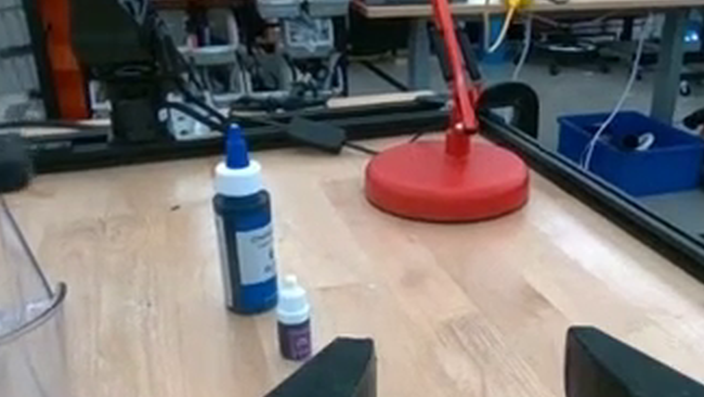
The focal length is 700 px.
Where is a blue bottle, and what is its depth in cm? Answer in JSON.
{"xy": [239, 194], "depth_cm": 42.4}
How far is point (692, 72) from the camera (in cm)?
355.3
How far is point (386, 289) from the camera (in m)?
0.49
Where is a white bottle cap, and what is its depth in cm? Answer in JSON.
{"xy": [293, 302], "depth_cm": 40.4}
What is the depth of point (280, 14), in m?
2.24
